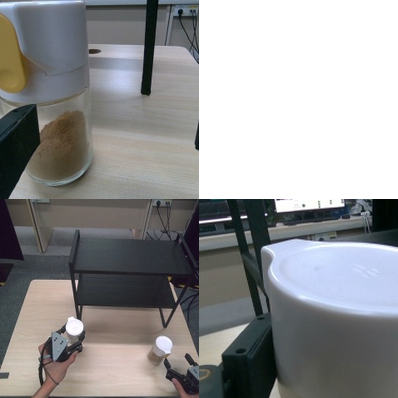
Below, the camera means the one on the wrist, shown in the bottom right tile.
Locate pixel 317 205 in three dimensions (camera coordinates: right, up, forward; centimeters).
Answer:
(16.7, 77.4, 196.9)

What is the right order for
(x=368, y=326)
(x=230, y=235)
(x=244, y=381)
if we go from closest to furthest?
1. (x=368, y=326)
2. (x=244, y=381)
3. (x=230, y=235)

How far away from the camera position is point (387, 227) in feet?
5.08

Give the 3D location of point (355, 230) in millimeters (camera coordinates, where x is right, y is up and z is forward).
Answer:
(421, 496, 1666)

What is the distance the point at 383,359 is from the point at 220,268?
145.9 centimetres

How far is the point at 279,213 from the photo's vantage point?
1.88m

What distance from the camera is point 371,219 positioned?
1.63 meters

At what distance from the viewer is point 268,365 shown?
81mm

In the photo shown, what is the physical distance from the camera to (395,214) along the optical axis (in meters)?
1.45

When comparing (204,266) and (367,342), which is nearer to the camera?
(367,342)

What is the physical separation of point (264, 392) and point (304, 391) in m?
0.02

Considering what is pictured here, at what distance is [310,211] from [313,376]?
6.646 ft

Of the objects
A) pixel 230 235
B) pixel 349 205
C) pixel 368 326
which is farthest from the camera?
pixel 349 205

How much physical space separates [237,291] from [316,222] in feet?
2.23

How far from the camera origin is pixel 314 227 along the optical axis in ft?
5.11

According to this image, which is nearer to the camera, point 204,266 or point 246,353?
point 246,353

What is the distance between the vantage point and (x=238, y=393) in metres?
0.07

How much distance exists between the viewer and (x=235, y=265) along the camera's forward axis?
1442 millimetres

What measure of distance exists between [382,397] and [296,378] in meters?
0.03

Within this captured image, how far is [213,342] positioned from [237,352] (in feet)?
1.12

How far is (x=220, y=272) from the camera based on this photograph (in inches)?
56.35

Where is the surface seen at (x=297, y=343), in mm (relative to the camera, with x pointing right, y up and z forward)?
(0, -12, 61)

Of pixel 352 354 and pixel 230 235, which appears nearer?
pixel 352 354
